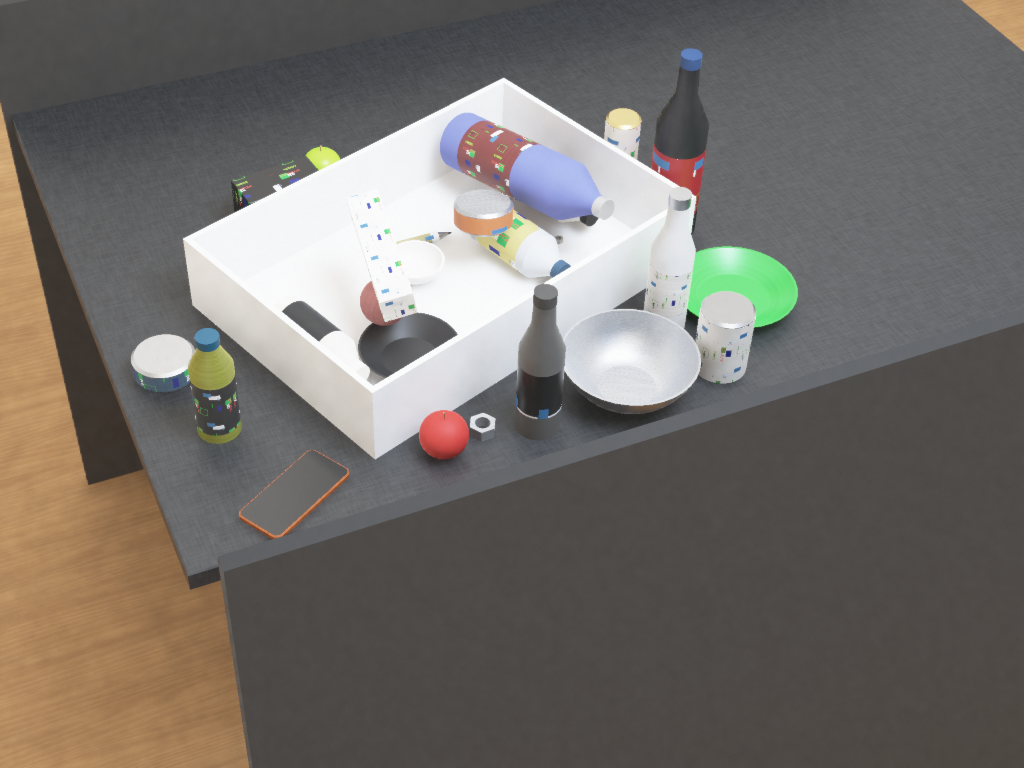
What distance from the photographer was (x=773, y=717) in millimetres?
2137

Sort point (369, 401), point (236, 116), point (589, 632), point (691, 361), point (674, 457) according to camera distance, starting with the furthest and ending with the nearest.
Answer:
point (236, 116) → point (691, 361) → point (369, 401) → point (589, 632) → point (674, 457)

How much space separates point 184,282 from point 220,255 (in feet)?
0.308

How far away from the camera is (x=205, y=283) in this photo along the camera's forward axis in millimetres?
2173

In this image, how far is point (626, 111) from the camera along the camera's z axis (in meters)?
2.385

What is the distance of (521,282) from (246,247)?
395 mm

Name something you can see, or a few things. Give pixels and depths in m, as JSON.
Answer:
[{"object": "bowl", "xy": [630, 360], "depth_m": 2.180}, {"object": "bottle", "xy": [526, 249], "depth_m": 2.256}]

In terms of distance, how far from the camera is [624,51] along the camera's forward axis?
275.0 cm

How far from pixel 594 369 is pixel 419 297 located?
28.4cm

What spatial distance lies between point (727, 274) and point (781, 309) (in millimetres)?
112

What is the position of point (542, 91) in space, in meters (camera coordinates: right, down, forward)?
(0.051, -0.489, 2.654)

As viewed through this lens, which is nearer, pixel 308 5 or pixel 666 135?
pixel 666 135

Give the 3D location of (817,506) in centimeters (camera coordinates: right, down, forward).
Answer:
(35.2, 14.1, 182.9)

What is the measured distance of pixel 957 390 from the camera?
1.791 m

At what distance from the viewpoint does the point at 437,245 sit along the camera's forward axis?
2.350m

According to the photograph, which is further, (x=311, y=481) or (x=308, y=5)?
(x=308, y=5)

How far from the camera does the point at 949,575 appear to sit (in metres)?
2.079

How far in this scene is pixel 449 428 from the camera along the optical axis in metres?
2.006
